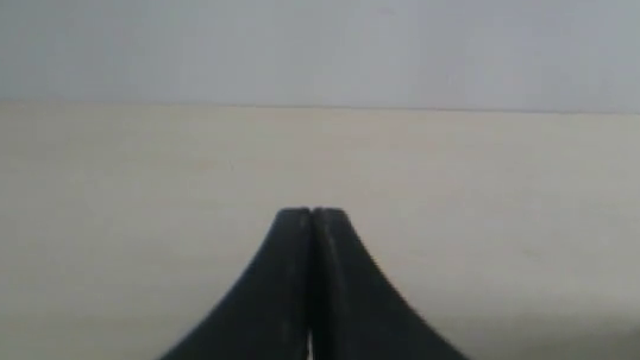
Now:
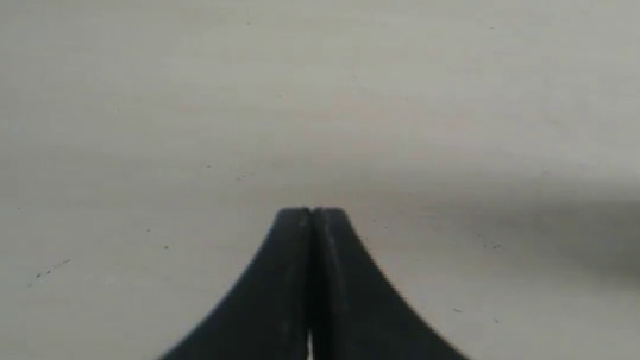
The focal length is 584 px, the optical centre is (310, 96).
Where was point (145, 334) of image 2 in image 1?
out of view
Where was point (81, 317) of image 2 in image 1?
out of view
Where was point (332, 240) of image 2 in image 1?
on the gripper
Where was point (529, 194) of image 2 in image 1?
[514, 334]
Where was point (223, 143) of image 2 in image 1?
[207, 297]
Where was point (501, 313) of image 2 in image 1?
out of view
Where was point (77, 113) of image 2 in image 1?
[62, 274]
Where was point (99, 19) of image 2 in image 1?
[86, 173]
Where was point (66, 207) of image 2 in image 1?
out of view
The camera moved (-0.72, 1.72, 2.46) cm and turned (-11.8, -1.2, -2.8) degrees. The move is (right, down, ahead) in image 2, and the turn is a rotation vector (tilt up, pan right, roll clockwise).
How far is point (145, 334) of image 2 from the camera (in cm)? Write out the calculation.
Match in image 1: out of view, so can't triangulate
Depth by eye ≈ 28.6 cm
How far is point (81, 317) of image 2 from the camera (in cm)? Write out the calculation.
Match in image 1: out of view, so can't triangulate
Depth by eye ≈ 29.0 cm
